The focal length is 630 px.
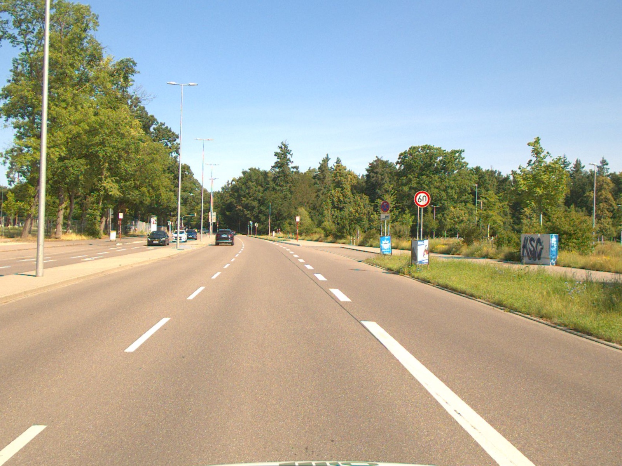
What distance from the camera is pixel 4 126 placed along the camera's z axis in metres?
54.0

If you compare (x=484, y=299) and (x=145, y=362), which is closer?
(x=145, y=362)

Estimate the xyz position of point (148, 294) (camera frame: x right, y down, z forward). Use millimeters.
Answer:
(-3799, 1376, 14578)

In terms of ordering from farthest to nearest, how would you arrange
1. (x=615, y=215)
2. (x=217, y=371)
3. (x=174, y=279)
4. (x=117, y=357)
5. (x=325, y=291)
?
(x=615, y=215) → (x=174, y=279) → (x=325, y=291) → (x=117, y=357) → (x=217, y=371)

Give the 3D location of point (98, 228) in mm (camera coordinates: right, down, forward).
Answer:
(-26300, -484, 77173)

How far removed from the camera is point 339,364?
7.30 metres

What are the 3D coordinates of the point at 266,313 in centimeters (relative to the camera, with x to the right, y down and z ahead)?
(-81, 142, 1153)

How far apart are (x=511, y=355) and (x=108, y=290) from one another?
10431mm

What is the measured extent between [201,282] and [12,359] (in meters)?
11.0

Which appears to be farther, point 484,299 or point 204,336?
point 484,299

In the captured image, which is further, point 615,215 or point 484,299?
point 615,215

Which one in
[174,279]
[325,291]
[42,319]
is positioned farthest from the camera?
[174,279]

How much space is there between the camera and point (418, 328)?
33.9 ft

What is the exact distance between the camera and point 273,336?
926 cm

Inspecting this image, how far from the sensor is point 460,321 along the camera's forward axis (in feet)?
37.8

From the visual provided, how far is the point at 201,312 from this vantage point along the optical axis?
11654 millimetres

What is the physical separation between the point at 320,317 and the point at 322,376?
431 cm

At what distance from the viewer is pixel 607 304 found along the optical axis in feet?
42.0

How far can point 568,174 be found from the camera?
109ft

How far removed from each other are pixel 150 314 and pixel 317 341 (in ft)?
12.7

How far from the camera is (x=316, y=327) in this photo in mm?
10027

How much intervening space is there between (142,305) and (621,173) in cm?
5383

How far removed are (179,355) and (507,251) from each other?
2953 centimetres
